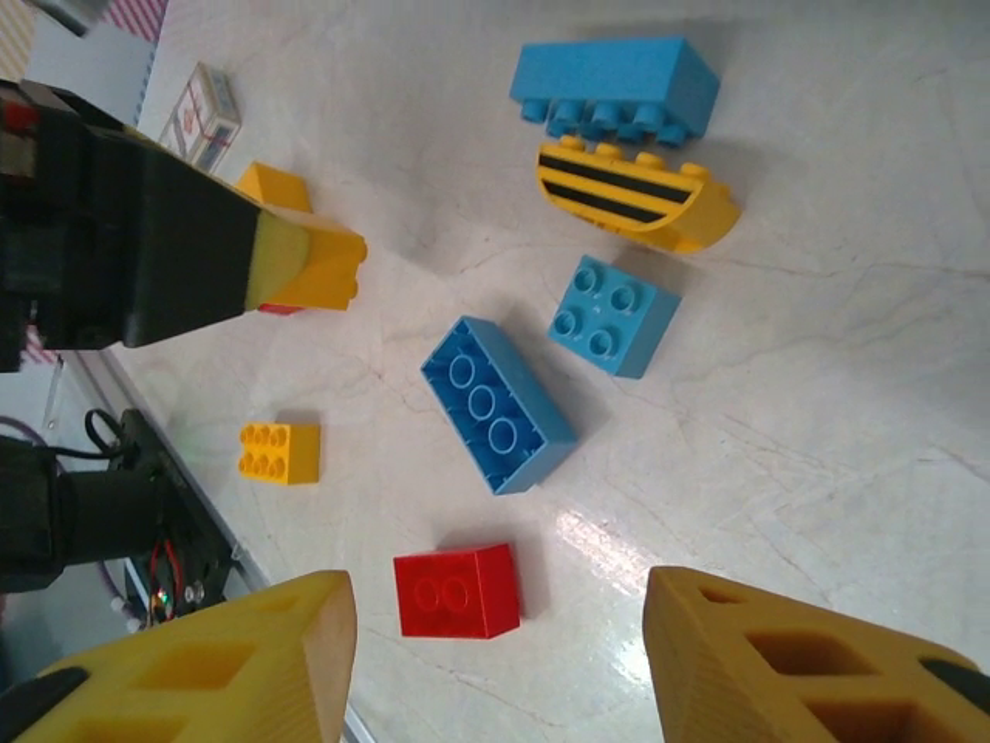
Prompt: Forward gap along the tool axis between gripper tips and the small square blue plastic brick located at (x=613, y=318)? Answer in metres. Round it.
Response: About 0.12 m.

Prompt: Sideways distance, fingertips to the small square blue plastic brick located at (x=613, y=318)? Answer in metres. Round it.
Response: For the small square blue plastic brick located at (x=613, y=318): 0.04 m right.

